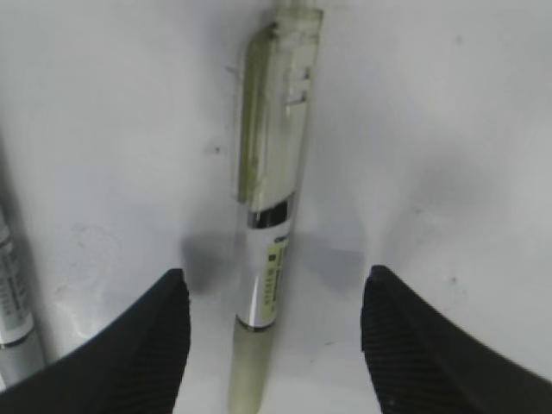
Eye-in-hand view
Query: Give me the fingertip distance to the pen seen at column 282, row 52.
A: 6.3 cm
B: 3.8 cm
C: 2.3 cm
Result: A
